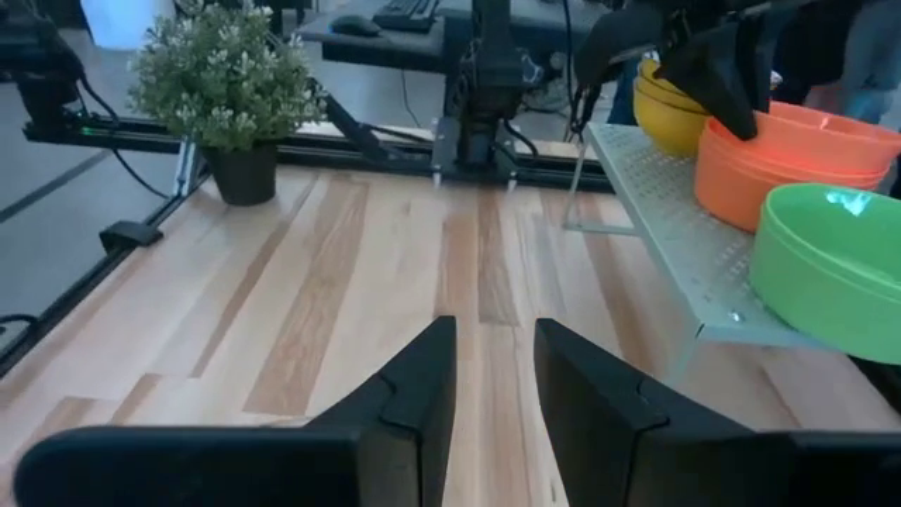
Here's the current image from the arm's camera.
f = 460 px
How far is the fingertip position from the plain green mini bowl at 814,280? In meters, please.
0.226 m
